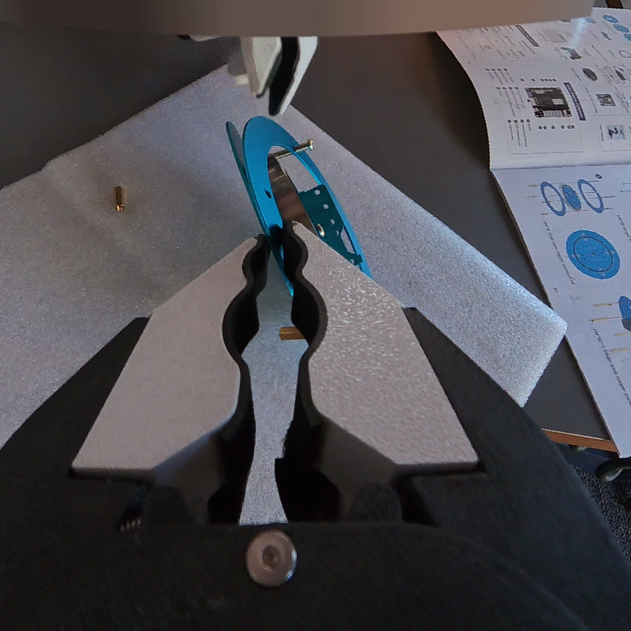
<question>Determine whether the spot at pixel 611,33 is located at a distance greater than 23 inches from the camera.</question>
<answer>nope</answer>
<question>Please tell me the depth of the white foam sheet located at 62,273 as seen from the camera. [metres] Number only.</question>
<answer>0.223</answer>
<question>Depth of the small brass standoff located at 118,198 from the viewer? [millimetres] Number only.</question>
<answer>239</answer>
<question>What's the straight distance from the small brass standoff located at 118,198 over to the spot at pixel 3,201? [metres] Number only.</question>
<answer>0.068</answer>
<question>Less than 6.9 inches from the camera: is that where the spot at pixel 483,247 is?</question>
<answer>nope</answer>
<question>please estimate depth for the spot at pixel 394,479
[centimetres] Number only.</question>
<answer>6.8</answer>
